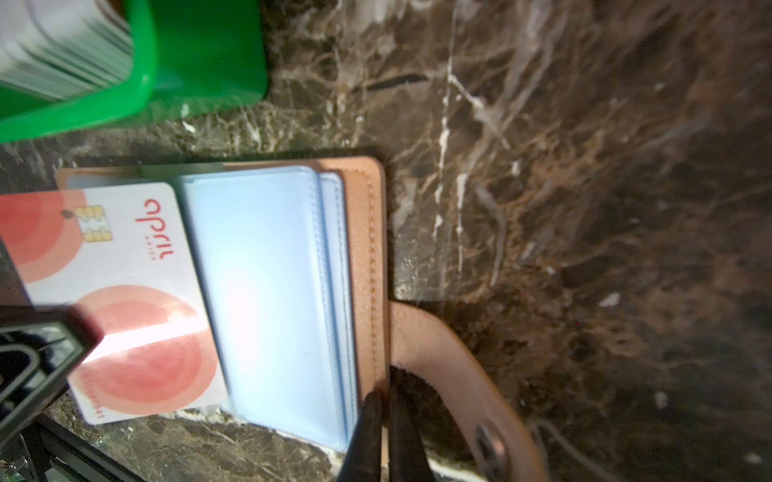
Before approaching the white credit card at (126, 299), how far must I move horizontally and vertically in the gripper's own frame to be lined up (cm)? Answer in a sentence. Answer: To center the white credit card at (126, 299) on the tool axis, the gripper moves 8.6 centimeters to the left and 3.3 centimeters up.
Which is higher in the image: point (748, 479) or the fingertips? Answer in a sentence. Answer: In the image, the fingertips appear higher than point (748, 479).
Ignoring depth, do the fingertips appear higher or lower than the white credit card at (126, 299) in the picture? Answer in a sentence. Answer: The fingertips are lower in the picture.
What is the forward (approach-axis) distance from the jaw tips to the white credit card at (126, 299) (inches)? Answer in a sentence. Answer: The axial distance from the jaws to the white credit card at (126, 299) is 0.4 inches.
